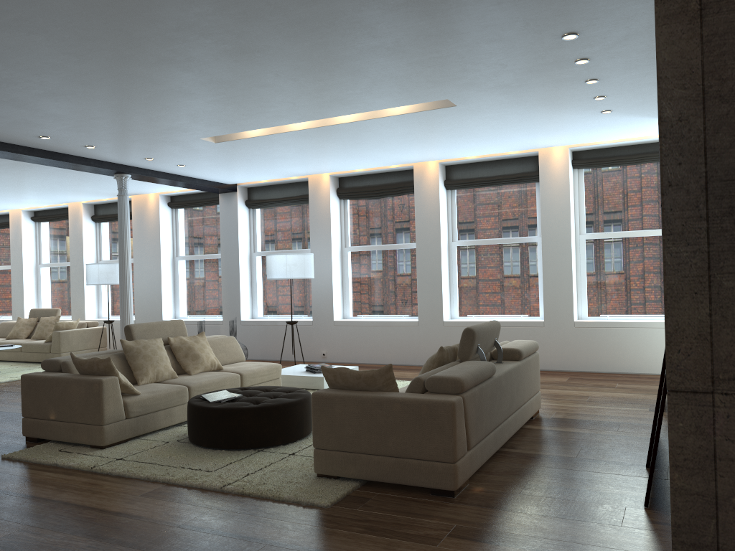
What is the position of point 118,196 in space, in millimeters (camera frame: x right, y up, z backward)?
(-3486, 1102, -8921)

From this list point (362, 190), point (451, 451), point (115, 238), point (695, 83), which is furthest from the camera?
point (115, 238)

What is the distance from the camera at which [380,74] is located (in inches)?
204

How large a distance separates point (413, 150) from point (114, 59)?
14.5 ft

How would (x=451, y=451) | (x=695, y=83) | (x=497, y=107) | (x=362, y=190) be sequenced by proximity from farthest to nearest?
1. (x=362, y=190)
2. (x=497, y=107)
3. (x=451, y=451)
4. (x=695, y=83)

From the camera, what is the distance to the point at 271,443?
16.4 feet

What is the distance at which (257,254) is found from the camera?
11.2 metres

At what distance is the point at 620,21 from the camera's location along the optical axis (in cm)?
424

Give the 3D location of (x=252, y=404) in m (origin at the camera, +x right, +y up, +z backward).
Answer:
(-0.92, -1.04, -5.09)

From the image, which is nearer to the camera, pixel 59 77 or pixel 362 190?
pixel 59 77

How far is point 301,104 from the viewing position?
237 inches

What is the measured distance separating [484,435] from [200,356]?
11.4ft

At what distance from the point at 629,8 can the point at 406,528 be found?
3434mm

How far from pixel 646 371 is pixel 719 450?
712 cm

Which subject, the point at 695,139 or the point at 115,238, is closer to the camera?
the point at 695,139

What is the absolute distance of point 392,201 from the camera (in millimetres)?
10080

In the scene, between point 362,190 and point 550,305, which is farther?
point 362,190

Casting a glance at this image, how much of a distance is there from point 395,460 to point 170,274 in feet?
29.4

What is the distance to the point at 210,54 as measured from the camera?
464 cm

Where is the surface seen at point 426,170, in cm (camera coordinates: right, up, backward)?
(88, 156, -942)

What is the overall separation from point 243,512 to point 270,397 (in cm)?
174

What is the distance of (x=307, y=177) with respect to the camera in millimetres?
10333

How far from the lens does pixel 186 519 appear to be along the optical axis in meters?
3.61
